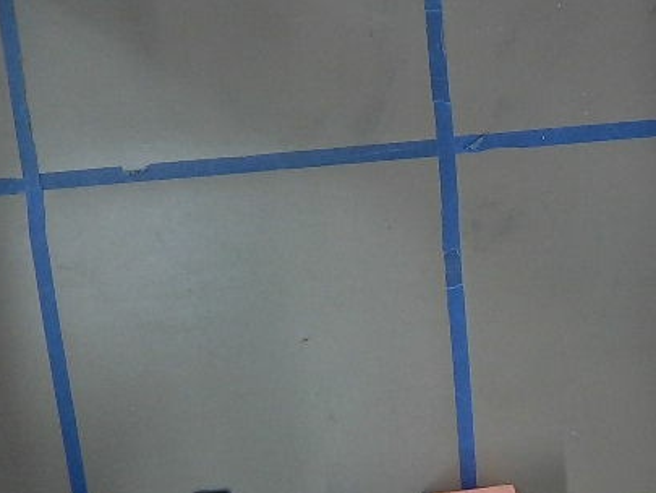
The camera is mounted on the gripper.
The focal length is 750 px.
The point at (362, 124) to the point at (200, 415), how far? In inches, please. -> 8.0 in
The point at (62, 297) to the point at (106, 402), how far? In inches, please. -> 2.8 in
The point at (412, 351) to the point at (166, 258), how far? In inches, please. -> 6.2 in
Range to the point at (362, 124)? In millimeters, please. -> 433 mm
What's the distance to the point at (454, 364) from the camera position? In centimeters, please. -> 45.2 cm
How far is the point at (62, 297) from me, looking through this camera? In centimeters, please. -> 47.0 cm
